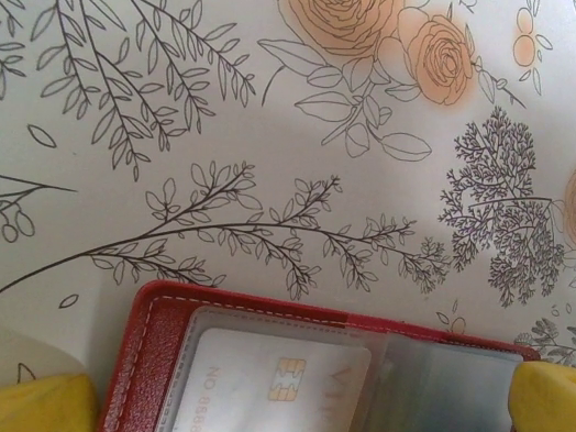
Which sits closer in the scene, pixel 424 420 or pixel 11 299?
pixel 11 299

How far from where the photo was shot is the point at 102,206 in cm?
9.1

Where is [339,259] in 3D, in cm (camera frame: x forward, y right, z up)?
(12.2, 1.5, -1.3)

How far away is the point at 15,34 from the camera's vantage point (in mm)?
81

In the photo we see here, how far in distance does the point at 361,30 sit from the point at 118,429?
118mm

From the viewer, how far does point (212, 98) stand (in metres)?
0.101

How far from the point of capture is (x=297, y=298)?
0.382ft

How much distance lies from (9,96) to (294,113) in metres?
0.062

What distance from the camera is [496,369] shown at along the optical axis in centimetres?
16.0

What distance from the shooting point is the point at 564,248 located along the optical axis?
7.02 inches

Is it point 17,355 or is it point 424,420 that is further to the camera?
point 424,420

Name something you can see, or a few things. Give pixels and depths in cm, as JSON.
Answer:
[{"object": "credit card", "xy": [268, 402], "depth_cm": 11.2}, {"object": "red card holder", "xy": [147, 347], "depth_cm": 9.7}]

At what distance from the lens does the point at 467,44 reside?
140 mm

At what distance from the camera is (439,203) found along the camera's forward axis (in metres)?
0.140

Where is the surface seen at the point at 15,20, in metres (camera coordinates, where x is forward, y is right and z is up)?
(0.081, -0.051, 0.037)

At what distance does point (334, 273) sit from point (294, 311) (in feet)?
0.054

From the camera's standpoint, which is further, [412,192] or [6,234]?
[412,192]

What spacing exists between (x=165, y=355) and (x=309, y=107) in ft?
0.234
